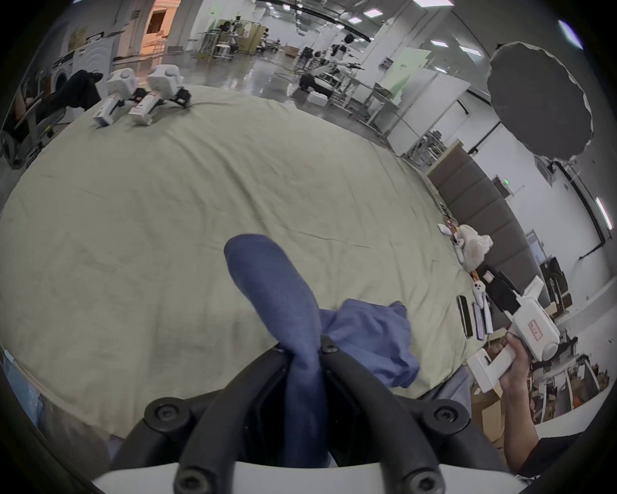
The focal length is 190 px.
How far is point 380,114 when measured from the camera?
3307mm

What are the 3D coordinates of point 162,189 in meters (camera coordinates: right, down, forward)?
(-0.277, -0.110, 0.289)

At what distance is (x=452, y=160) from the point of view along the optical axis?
961 mm

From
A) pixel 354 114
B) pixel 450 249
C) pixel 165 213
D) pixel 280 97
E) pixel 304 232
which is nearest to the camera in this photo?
pixel 165 213

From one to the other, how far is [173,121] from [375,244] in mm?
698

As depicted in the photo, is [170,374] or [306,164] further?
[306,164]

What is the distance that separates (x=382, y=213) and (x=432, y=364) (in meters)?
0.46

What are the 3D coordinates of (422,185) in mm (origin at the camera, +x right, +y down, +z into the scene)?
(671, -367, 969)

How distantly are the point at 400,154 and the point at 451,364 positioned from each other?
304.1cm

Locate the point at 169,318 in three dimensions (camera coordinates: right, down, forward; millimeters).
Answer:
(-185, 94, 201)

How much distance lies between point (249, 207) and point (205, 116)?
430 millimetres

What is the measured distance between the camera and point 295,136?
0.61m

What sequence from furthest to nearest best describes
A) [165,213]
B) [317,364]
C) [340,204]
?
[340,204] → [165,213] → [317,364]

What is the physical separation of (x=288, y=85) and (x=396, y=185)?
3.80 m

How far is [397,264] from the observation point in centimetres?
47.4

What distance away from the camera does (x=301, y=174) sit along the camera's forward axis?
0.50 m

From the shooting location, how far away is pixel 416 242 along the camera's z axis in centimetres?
58.5

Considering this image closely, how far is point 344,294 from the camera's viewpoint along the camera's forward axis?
1.160ft

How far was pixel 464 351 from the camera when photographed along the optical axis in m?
0.44

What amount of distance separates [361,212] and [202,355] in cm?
49.2

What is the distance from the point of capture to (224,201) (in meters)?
0.34

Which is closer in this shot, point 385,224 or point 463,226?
point 385,224

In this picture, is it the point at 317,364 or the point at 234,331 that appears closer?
the point at 317,364
